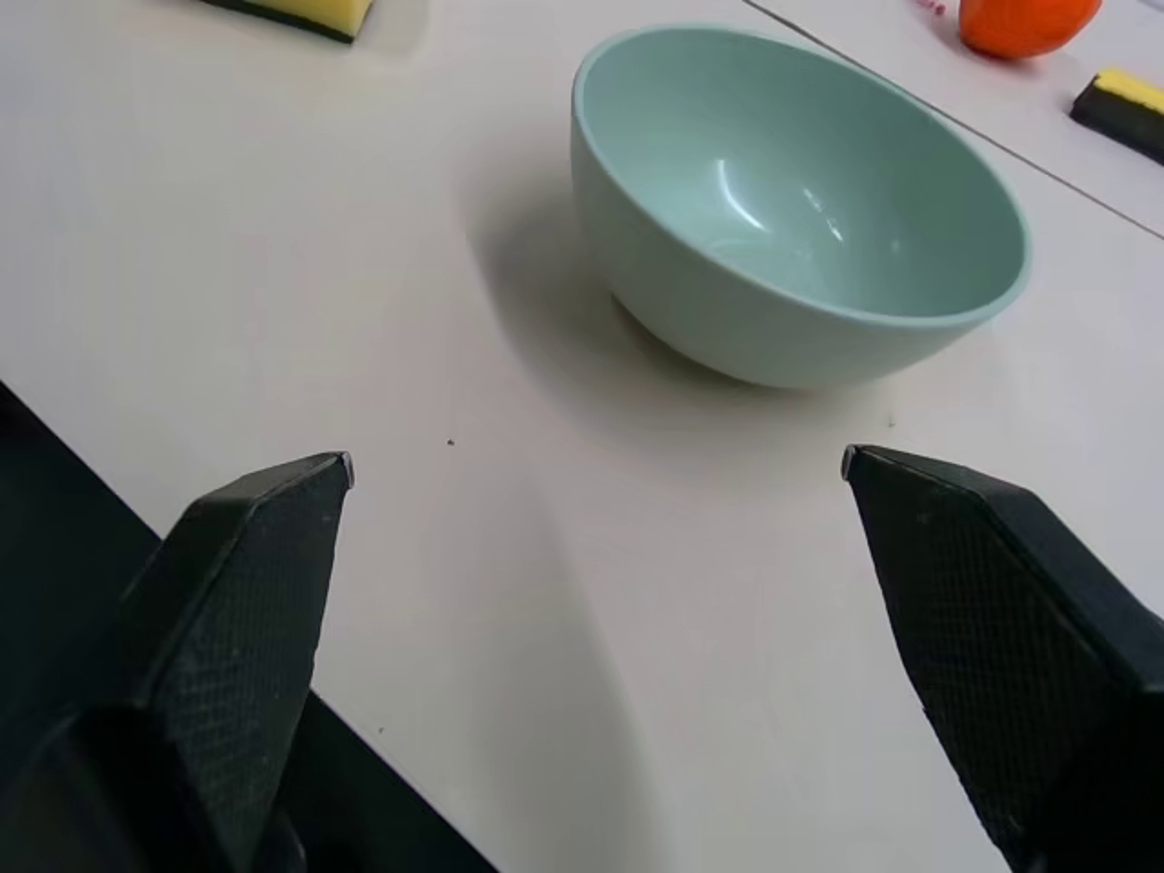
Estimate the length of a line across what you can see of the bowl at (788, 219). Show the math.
True size ≈ 11.7 cm
Edges: (572, 147), (1016, 295)
Size in pixels = √((1016 − 572)² + (295 − 147)²) = 468 px
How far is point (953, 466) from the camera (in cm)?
8.5
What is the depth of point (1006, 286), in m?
0.185
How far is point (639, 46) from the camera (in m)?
0.217
